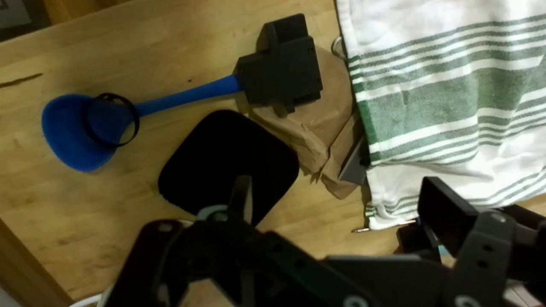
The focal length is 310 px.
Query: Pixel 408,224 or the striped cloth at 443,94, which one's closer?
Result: the striped cloth at 443,94
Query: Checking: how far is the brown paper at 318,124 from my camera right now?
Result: 40.9 cm
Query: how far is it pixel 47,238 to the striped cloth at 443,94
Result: 58.1 cm
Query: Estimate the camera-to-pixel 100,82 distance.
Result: 36.6 cm
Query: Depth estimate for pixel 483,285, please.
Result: 7.5 cm
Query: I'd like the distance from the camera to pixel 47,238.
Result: 45.1 cm
